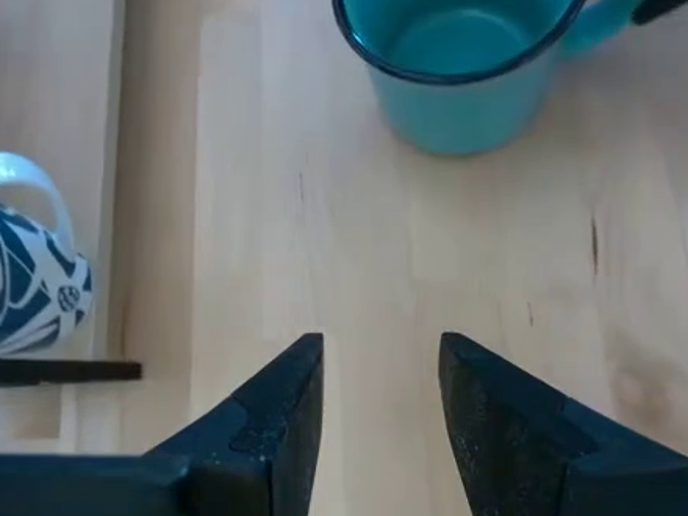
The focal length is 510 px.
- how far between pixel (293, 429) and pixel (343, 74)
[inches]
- roughly 12 inches
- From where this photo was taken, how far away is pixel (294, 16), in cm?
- roughly 35 centimetres
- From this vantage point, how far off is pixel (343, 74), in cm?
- roughly 33 centimetres
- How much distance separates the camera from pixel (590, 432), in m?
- roughly 0.06 metres
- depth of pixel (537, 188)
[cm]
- roughly 29 centimetres
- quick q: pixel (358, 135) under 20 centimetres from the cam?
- no
